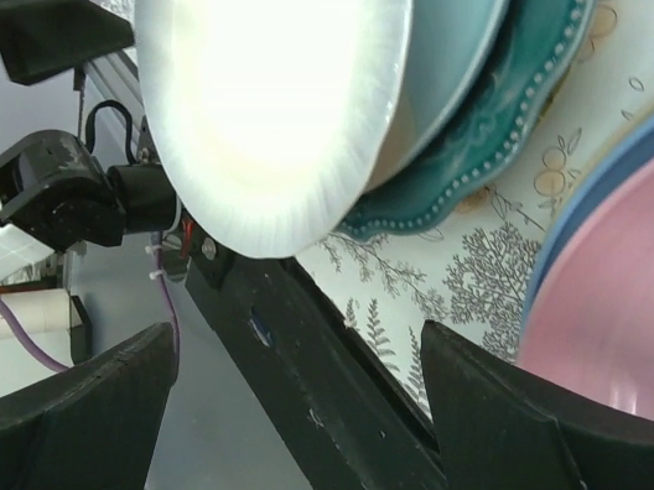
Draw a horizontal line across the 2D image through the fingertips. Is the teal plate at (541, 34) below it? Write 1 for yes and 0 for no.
0
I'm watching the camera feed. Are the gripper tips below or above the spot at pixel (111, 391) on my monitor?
Above
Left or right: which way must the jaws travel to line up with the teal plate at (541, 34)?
Right
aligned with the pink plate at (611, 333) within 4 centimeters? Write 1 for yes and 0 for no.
0
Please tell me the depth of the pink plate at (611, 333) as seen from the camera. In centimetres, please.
15.4 centimeters
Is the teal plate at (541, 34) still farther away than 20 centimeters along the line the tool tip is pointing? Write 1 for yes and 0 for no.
0
